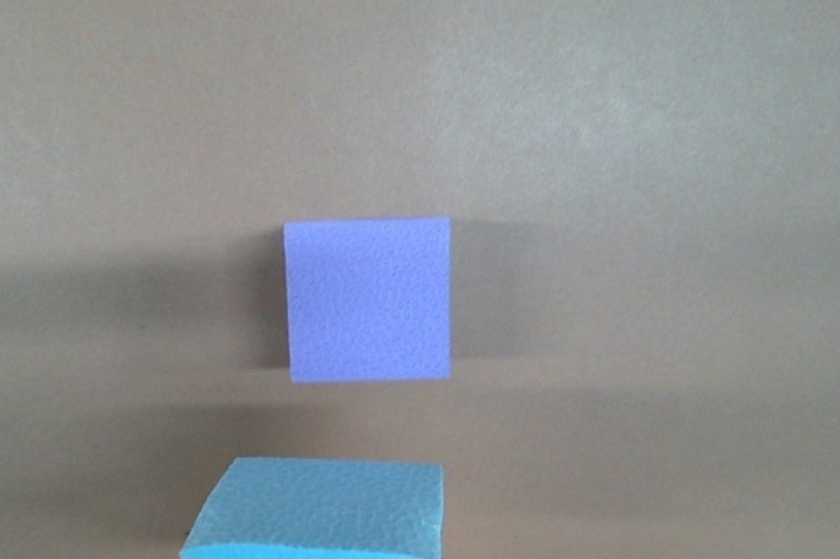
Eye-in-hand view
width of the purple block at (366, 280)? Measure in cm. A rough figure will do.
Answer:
6 cm
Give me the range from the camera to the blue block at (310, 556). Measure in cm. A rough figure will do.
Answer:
15 cm
